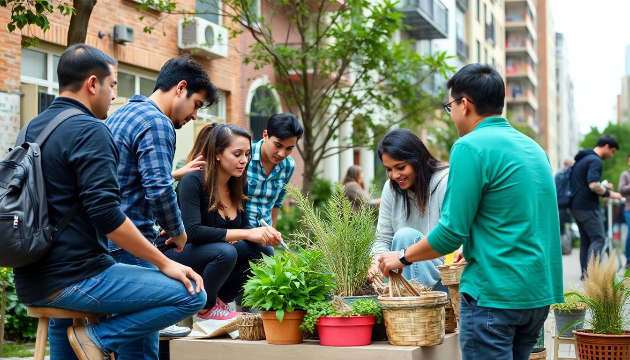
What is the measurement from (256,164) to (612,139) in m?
6.31

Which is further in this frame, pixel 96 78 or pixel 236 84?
pixel 236 84

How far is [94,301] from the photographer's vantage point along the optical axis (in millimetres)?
3197

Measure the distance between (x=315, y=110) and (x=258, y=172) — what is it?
5800 mm

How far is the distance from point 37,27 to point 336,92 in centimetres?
527

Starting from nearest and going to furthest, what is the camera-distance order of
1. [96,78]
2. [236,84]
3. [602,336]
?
[96,78] < [602,336] < [236,84]

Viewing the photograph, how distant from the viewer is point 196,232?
488 cm

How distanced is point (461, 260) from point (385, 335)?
0.80 meters

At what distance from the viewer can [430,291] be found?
149 inches

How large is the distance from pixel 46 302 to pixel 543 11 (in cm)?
7633

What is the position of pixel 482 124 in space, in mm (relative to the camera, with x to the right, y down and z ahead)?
(753, -248, 3199)

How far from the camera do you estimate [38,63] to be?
1026 centimetres

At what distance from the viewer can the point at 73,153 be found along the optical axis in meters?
3.10

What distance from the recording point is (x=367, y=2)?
9.95m

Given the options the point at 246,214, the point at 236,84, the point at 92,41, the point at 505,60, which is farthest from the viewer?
the point at 505,60

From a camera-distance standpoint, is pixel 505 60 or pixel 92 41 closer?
pixel 92 41

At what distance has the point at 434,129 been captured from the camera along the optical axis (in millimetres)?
24500

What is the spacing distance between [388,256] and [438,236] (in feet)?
1.04

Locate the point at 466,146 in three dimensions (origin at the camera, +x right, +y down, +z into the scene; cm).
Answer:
(66, -15, 308)

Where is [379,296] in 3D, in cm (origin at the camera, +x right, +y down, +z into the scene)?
(32, 58, 357)

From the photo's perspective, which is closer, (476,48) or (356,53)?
(356,53)

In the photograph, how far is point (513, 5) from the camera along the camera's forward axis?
198ft

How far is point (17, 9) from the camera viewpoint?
19.1 ft
